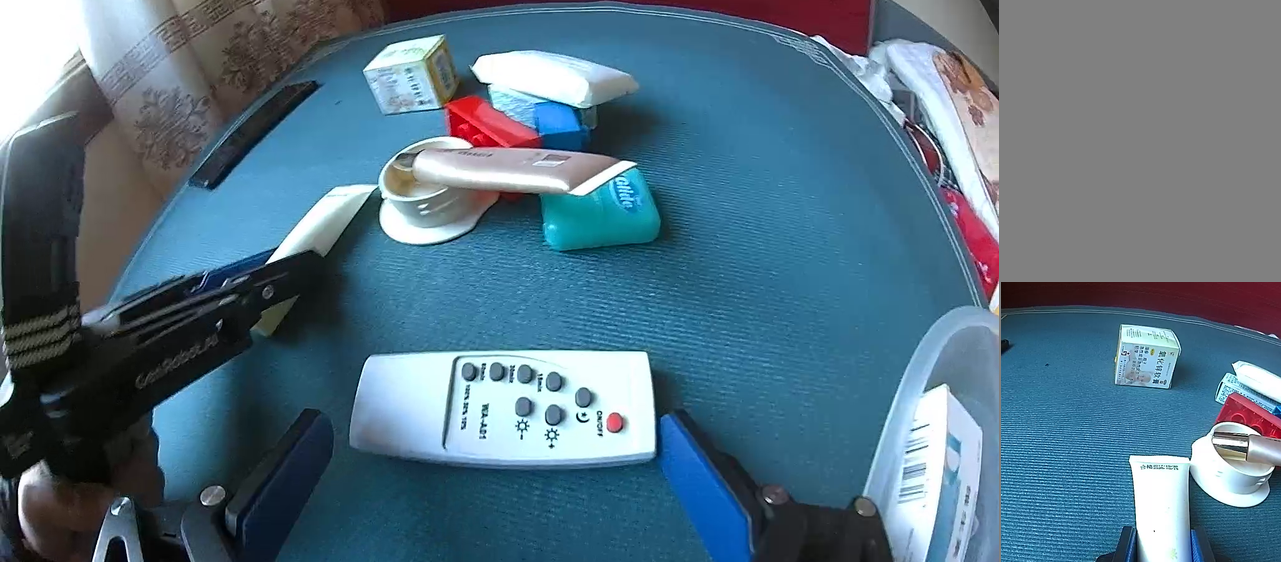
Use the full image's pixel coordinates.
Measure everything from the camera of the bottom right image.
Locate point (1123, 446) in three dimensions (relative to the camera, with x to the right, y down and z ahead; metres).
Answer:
(-0.012, 0.017, 0.175)

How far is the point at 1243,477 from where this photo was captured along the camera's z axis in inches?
5.57

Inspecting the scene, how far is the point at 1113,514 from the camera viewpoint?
5.22 inches

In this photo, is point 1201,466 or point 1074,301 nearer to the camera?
point 1201,466

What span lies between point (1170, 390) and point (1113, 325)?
7.05 inches

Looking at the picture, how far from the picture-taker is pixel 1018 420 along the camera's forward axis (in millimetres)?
183

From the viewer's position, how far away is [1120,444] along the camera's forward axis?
17.6cm

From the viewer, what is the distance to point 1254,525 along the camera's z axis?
13.7cm

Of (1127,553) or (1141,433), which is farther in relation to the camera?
(1141,433)

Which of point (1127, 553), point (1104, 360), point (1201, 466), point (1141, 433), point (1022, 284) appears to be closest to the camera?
point (1127, 553)

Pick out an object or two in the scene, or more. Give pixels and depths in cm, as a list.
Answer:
- white tube [1163,525]: 10.8 cm

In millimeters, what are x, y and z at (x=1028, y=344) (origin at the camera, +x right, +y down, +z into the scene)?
(-142, -103, 287)

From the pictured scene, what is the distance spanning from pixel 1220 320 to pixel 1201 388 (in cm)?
109.4

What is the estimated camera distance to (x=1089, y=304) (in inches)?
38.24

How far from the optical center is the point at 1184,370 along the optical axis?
0.916ft

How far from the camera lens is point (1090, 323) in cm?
35.4

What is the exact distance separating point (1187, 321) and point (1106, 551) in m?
0.421

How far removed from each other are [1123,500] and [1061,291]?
40.02 inches
